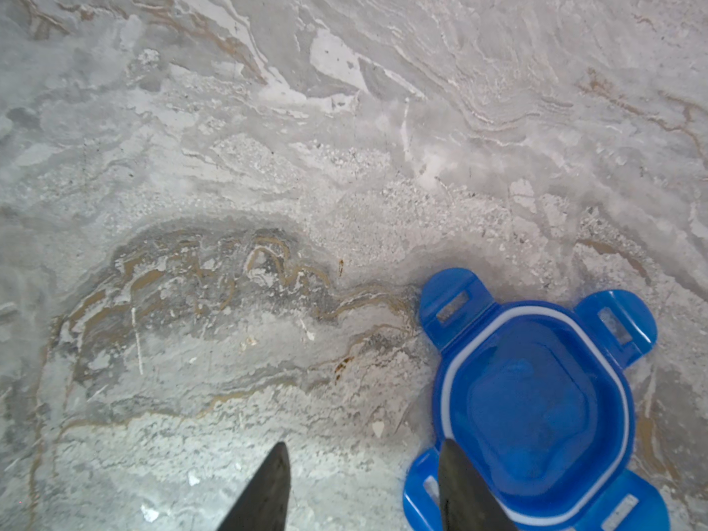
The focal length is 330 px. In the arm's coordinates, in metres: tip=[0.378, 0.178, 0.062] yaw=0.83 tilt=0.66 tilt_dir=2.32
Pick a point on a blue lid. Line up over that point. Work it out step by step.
Blue lid: pixel (531, 393)
Going straight down, the gripper lands at: (363, 420)
Error right in the image ≈ 0.075 m
Error up in the image ≈ 0.009 m
Image right, in the arm's axes = (cos(yaw), sin(yaw)) = (cos(0.83), sin(0.83)) = (0.675, 0.738)
Image up, in the arm's axes = (-sin(yaw), cos(yaw)) = (-0.738, 0.675)
Move = error right · image right + error up · image up = 0.075 · (0.675, 0.738) + 0.009 · (-0.738, 0.675) = (0.044, 0.061) m
New position = tip + move = (0.378, 0.178) + (0.044, 0.061) = (0.422, 0.239) m
Length of the move = √(0.044² + 0.061²) = 0.075 m
Lined up to begin with (within 0.02 m)? 0.075 ≥ 0.02, so no
